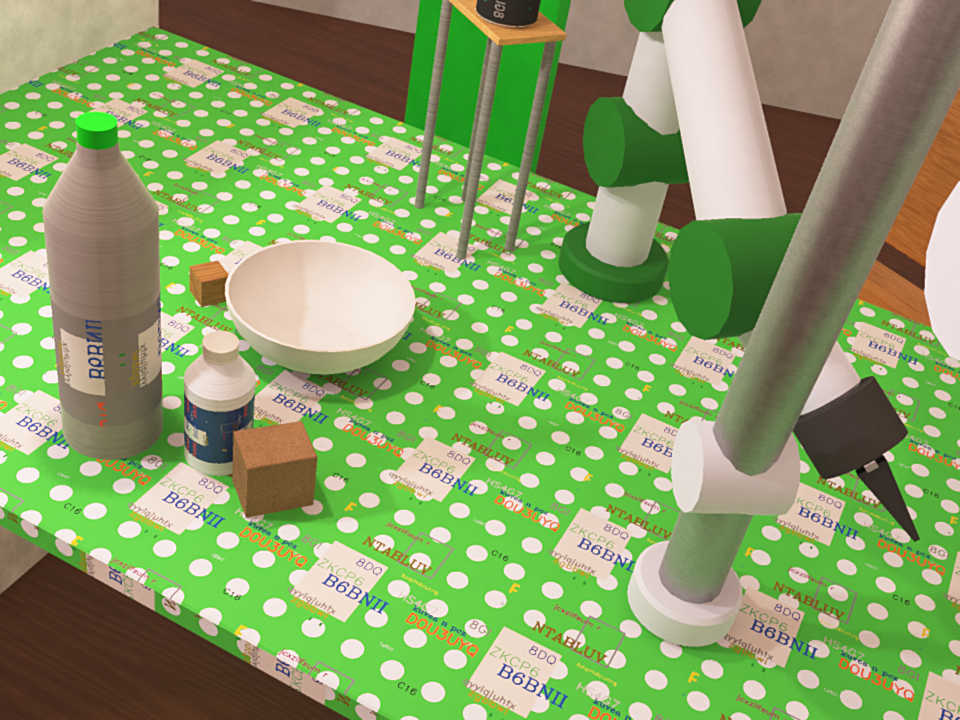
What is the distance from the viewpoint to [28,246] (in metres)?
1.268

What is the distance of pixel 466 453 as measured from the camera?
1120 mm

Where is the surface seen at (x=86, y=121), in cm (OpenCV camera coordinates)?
(-29.5, -17.9, 88.2)

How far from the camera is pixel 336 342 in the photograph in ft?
3.984

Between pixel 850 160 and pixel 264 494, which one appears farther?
pixel 264 494

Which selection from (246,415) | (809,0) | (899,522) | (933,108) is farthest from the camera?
(809,0)

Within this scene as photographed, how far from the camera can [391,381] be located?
118.6cm

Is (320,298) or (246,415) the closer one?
(246,415)

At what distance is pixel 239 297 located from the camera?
1193 mm

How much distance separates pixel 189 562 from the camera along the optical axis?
967mm

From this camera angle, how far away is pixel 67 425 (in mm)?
1034

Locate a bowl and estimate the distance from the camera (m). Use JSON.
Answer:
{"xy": [319, 305], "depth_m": 1.252}

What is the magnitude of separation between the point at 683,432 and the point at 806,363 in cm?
14.2

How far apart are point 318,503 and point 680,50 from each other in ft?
1.745

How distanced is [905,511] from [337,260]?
2.058 ft

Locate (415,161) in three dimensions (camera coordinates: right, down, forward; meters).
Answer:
(-0.085, -0.260, 1.541)

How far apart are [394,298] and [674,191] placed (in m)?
2.309

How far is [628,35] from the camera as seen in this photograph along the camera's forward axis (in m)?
3.895
